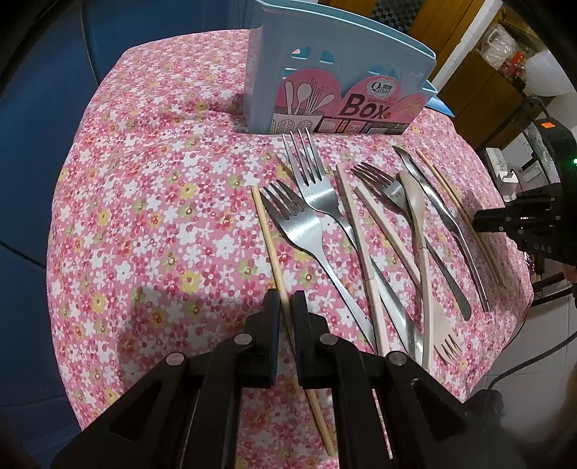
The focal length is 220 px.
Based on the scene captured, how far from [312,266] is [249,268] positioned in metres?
0.038

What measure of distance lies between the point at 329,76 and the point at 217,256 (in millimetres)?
145

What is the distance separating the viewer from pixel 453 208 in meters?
0.186

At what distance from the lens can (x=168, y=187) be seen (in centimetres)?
13.5

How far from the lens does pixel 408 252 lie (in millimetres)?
153

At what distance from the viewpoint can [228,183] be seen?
145 mm

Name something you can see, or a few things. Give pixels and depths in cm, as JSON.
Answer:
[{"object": "single thin wooden chopstick", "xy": [268, 237], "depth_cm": 13.5}, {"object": "pink floral tablecloth", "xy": [151, 201], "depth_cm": 12.8}, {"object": "tall pale-blue plastic utensil box", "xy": [339, 68], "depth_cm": 11.9}]

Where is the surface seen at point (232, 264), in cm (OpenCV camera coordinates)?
(-3.2, 1.4, 12.5)

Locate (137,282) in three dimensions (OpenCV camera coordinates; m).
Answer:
(-0.090, 0.025, 0.109)

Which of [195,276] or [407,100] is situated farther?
[407,100]

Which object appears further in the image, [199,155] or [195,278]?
[199,155]

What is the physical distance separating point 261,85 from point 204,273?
13.4 centimetres

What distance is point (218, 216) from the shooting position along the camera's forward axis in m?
0.134

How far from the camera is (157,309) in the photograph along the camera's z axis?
0.107 meters

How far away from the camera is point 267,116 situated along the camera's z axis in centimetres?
15.7

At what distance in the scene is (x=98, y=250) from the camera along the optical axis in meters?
0.109

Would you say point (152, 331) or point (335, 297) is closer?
point (152, 331)

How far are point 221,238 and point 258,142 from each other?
84 millimetres
